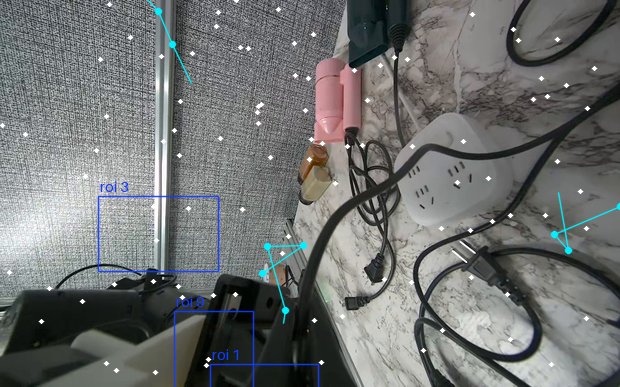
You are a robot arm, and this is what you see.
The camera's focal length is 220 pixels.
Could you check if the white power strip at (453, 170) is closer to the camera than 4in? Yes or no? no
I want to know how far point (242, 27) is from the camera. around 21.6in
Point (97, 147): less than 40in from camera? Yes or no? yes
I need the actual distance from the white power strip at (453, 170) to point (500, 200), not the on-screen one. around 1.7in
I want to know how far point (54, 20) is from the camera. around 17.5in
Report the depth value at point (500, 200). around 7.8in
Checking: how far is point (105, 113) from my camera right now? around 20.6in
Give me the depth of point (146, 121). around 21.9in
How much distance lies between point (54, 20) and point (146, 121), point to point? around 8.9in
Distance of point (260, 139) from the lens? around 26.0in
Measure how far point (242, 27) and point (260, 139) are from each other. around 10.5in
